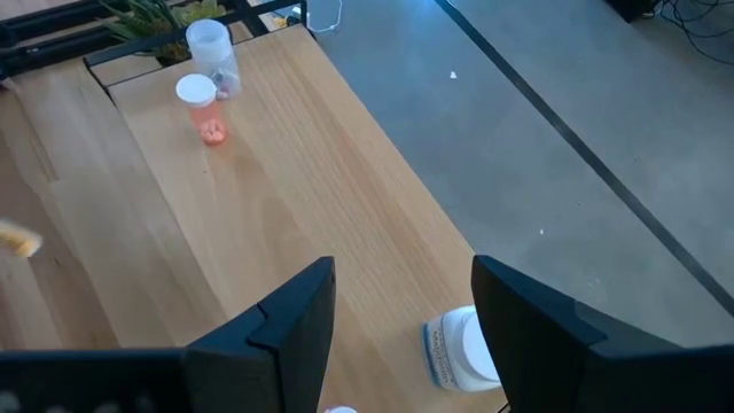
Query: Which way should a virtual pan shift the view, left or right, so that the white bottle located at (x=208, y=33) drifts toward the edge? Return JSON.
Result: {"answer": "right"}
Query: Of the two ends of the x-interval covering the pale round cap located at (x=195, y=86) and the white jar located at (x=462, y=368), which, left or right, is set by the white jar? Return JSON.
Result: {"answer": "right"}
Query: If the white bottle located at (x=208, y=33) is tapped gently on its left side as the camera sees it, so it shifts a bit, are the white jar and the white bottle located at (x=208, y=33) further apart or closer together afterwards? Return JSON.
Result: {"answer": "closer together"}
